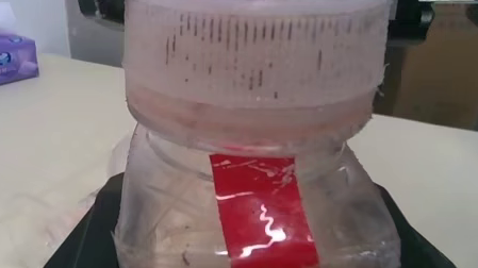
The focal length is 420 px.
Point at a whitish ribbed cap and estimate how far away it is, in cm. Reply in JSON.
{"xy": [274, 63], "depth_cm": 5.5}
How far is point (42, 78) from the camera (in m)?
0.714
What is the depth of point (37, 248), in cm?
31.3
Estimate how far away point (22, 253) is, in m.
0.309
